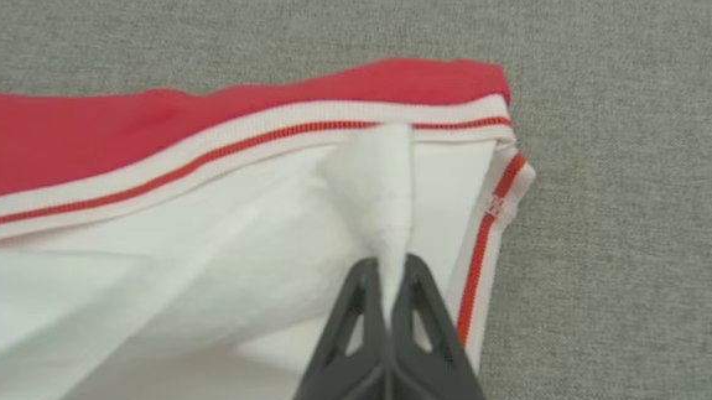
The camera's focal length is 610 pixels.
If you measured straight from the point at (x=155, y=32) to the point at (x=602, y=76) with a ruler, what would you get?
15.2 centimetres
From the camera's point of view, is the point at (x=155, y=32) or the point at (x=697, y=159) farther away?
The point at (x=155, y=32)
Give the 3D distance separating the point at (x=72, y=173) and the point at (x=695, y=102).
19.0 centimetres
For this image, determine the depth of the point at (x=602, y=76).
20.2 centimetres
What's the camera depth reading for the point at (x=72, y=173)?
16.4 centimetres
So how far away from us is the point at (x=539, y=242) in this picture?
17.5 centimetres
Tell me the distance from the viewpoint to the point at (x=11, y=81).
20.7 centimetres
